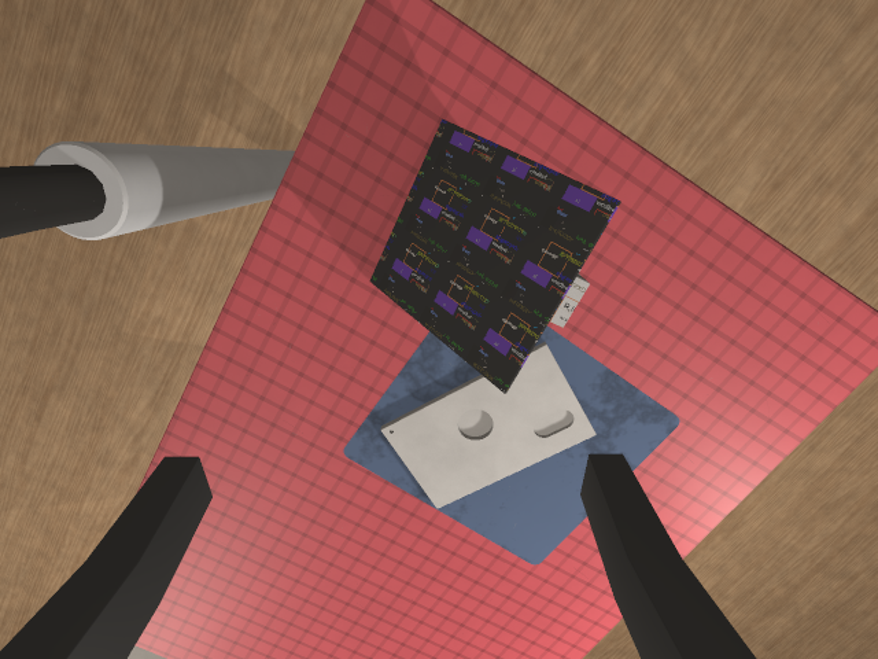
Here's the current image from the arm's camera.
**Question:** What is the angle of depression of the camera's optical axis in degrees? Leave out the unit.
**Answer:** 70

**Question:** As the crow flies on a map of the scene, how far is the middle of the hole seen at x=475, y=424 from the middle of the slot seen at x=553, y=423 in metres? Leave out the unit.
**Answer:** 0.087

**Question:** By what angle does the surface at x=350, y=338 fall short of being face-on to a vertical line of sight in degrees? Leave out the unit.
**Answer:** 0

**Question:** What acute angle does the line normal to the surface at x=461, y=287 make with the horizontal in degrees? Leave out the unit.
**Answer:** 48

